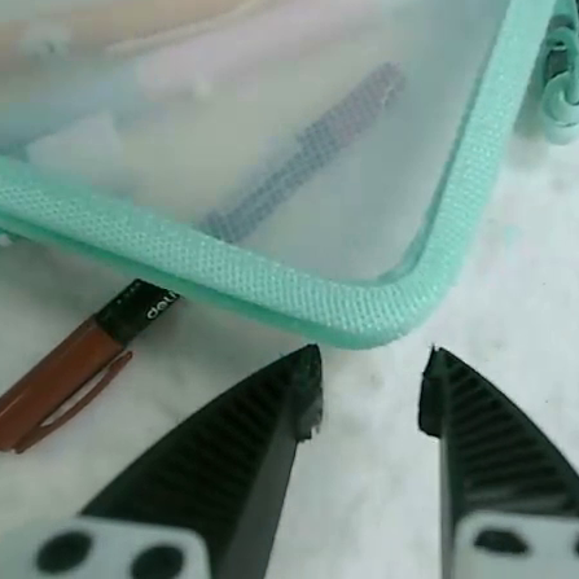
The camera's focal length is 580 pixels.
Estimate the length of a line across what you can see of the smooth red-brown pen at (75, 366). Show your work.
True span ≈ 1.7 cm
Endpoints: (57, 346), (98, 391)
Span in the image = √((98 − 57)² + (391 − 346)²) = 61 px
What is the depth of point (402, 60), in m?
0.170
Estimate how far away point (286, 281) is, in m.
0.122
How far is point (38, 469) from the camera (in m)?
0.155
